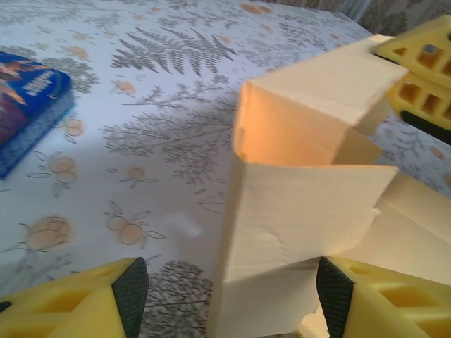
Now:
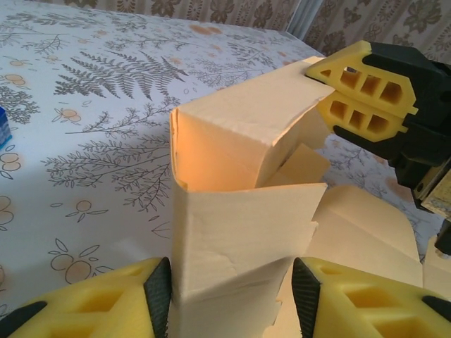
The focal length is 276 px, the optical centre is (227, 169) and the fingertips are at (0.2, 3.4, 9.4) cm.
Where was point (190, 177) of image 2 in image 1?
[252, 150]
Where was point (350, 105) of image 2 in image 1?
[425, 89]
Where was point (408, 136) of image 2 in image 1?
out of view
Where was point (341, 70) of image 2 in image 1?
[419, 48]
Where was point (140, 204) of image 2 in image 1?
[188, 177]
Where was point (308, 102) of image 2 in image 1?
[383, 82]
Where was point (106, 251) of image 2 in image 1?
[155, 217]
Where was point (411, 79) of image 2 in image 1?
out of view
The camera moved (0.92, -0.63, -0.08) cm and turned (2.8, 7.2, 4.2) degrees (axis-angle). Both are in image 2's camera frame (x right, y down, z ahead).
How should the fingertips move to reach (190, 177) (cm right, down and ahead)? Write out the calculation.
Match in image 1: (252, 150)
Lens distortion: small
With the camera's turn undone = (252, 150) rotated by (-2.8, -7.2, -4.2) degrees = (216, 163)
Disparity in x = 216 - 190 = 26 px
Pixels from centre = 216 - 227 = -11 px
Depth = (focal length × move right - pixels from centre × move ahead) / disparity = (276 × 0.92 - (-11) × (-0.08)) / 26 = (253.92 - 0.88) / 26 = 253.04 / 26 = 9.7 cm
Right of the camera = (x - centre x) × depth / focal length = (190 - 227) × 9.7 / 276 = -1.3 cm
Down from the camera = (y - centre y) × depth / focal length = (177 - 169) × 9.7 / 276 = 0.3 cm
Offset = (right, down, depth) - fingertips = (-1.3, 0.3, 9.7) - (0.2, 3.4, 9.4) = (-1.5, -3.1, 0.3) cm
Would the fingertips close on that exact spot? no
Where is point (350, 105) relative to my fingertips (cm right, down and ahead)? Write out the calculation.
Match in image 1: (425, 89)
Lens distortion: too large to triangulate
Depth by eye ≈ 16.2 cm
Right of the camera = (x - centre x) × depth / focal length = (350 - 227) × 16.2 / 276 = 7.2 cm
Down from the camera = (y - centre y) × depth / focal length = (105 - 169) × 16.2 / 276 = -3.8 cm
Offset = (right, down, depth) - fingertips = (7.2, -3.8, 16.2) - (0.2, 3.4, 9.4) = (7.0, -7.2, 6.8) cm
Would the fingertips close on that exact spot? no
